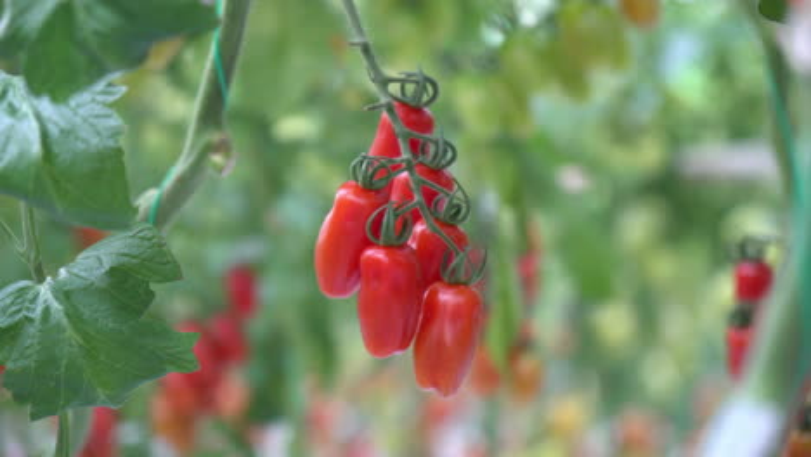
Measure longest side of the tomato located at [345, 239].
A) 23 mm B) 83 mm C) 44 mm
C

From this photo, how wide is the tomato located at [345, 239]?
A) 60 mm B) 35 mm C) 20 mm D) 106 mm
C

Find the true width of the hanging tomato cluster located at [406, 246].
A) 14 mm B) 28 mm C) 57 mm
C

